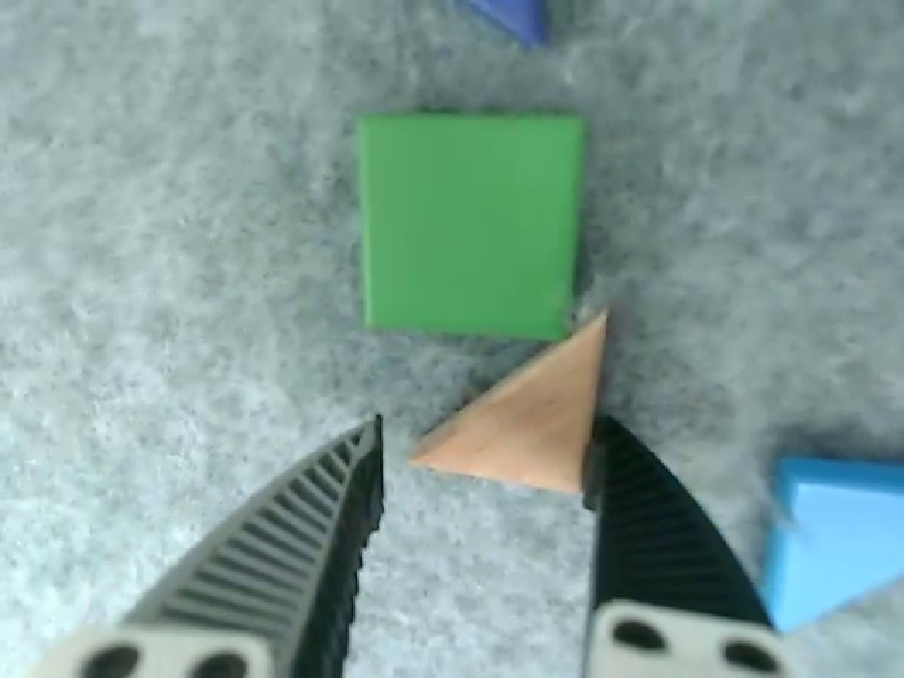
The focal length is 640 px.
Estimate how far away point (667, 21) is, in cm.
9.1
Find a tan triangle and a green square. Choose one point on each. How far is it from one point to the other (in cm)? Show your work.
Tan triangle: at (523, 434), depth ≈ 11.2 cm
Green square: at (469, 198), depth ≈ 10.0 cm
Difference in the image plane ≈ 4.0 cm
Depth difference = 11.2 - 10.0 = 1.2 cm
Total distance = √(difference in the image plane² + depth difference²) = √(4.0² + 1.2²) = 4.2 cm
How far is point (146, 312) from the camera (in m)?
0.133
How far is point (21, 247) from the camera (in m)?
0.132
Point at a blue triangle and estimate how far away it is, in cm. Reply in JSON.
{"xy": [839, 550], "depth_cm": 10.7}
